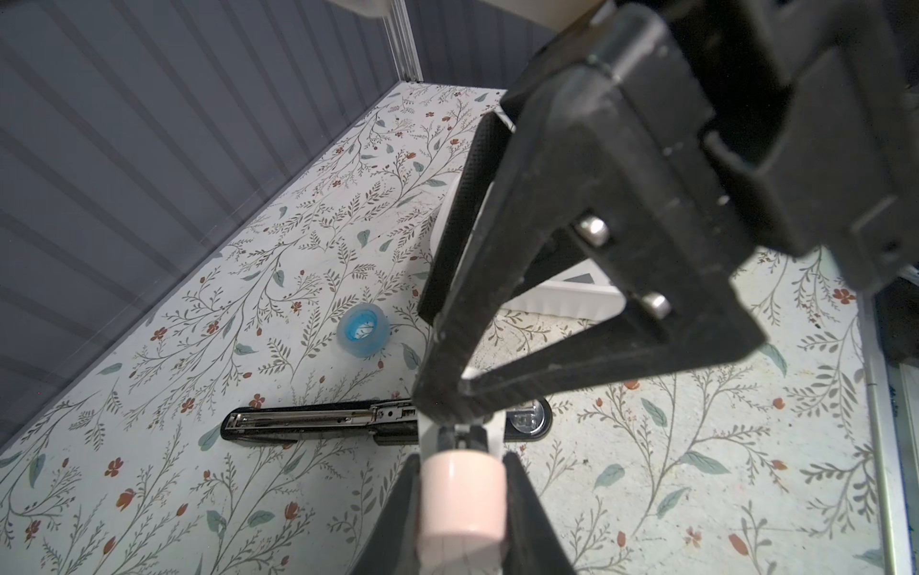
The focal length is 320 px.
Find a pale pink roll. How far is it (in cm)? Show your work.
Pixel: (464, 477)
Opposite edges: (421, 508), (506, 512)
Size in pixels = √((506 - 421)² + (512 - 508)²) = 85 px
Actual size ≈ 1.9 cm
Distance from the camera = focal length · actual size / size in pixels = 320 · 1.9 / 85 = 7.2 cm
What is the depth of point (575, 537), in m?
0.224
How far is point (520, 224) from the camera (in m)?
0.059
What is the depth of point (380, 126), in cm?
60.3
